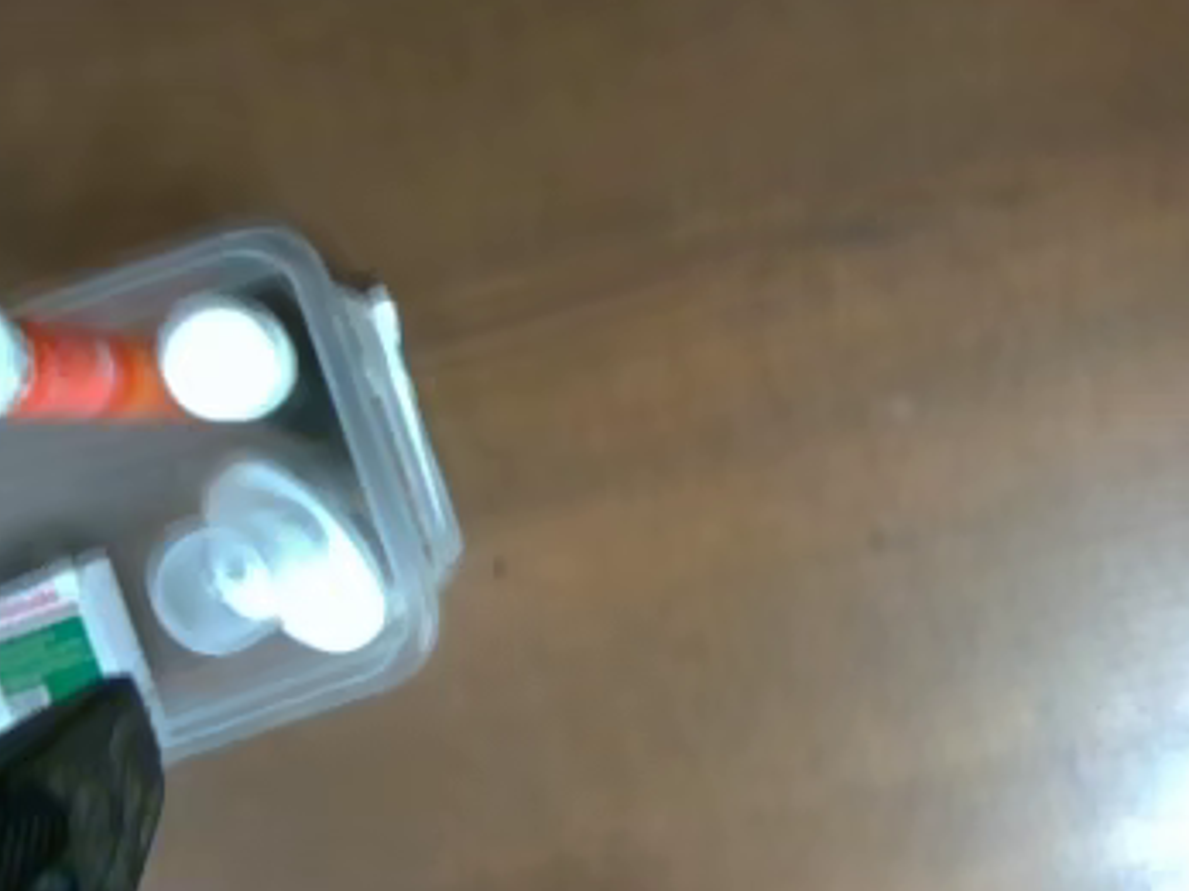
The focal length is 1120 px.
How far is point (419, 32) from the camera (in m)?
0.408
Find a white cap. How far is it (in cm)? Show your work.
Position in the image: (227, 358)
Edges: (159, 358), (296, 358)
Size in pixels = 296 - 159 = 137 px
Actual size ~ 3.5 cm
Distance = focal length * actual size / size in pixels = 1120 * 3.5 / 137 = 28.6 cm
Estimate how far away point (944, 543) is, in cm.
39.3
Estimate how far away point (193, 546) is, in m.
0.264
